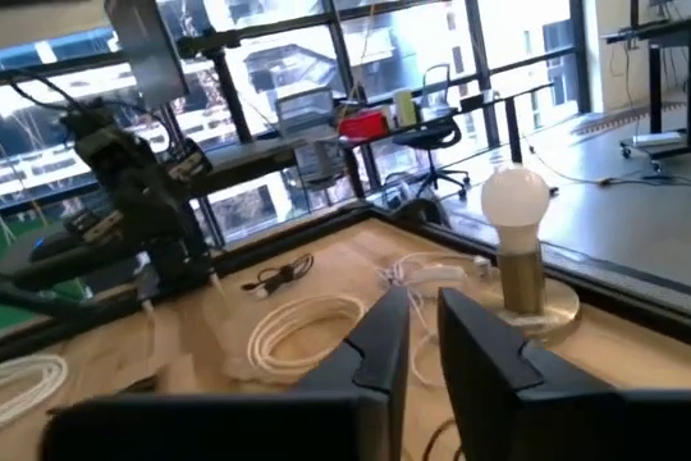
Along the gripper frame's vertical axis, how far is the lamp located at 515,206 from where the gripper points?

down by 47 mm

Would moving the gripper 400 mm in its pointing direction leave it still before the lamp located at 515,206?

no

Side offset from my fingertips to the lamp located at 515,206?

right by 95 mm

